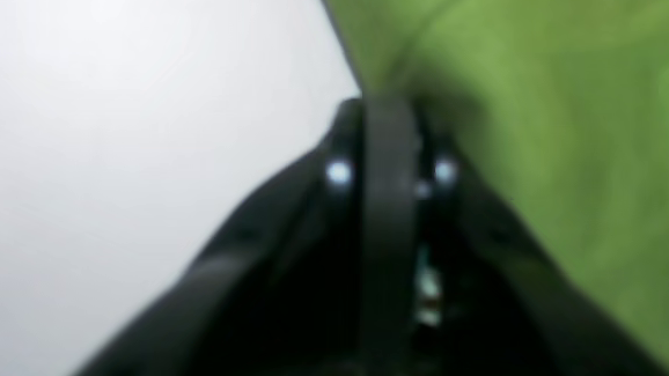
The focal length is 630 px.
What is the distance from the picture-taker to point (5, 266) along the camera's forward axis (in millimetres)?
115

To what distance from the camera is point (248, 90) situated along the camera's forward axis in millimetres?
128

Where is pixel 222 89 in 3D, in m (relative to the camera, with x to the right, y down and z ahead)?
(-0.022, -0.020, 0.127)

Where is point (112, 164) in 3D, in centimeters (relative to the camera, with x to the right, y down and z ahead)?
(-4.1, -0.4, 12.1)

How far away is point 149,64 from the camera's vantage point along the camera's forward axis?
125 mm

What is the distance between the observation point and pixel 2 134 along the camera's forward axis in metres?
0.118

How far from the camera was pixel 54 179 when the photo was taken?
11.8 cm

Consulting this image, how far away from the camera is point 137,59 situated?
125 millimetres

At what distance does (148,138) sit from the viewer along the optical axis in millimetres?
123

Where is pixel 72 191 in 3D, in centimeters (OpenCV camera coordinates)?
(-4.8, 0.1, 11.9)

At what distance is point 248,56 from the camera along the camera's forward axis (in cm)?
12.9

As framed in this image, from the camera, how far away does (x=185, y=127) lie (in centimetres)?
12.5
